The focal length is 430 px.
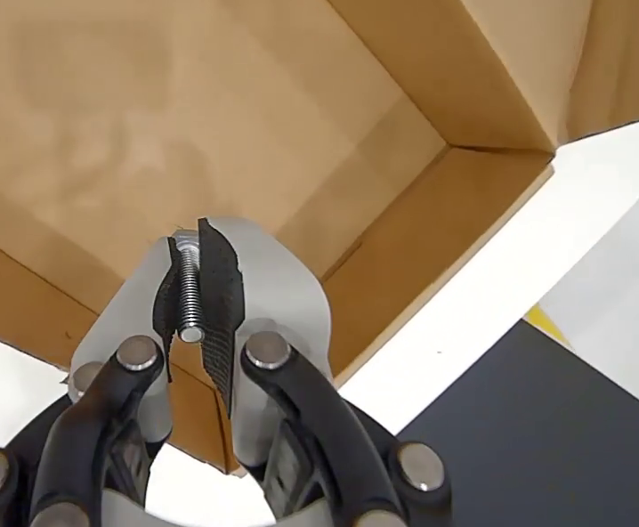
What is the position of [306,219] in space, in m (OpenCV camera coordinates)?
(-0.011, -0.024, 0.245)

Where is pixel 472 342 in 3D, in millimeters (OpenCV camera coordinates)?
(102, 56, 324)

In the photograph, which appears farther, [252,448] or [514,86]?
[514,86]

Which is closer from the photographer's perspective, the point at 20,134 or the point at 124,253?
the point at 20,134

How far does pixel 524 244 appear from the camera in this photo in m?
0.31

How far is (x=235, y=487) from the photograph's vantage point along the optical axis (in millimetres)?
312

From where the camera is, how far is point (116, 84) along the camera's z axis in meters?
0.19

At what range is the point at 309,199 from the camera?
0.790 ft

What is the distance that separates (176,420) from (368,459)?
0.17m

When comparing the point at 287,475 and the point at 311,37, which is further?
the point at 311,37

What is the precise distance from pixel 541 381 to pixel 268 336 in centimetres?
94.6

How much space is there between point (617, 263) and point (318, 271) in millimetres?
1457

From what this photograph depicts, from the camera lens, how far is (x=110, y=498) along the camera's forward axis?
0.06 meters

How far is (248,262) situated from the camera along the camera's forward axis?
0.334 ft

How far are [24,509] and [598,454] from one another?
919 millimetres

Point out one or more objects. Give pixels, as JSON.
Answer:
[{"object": "threaded bolt", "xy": [187, 293]}]

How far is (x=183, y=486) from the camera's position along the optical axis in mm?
298

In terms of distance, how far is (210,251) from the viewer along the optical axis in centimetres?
11.4
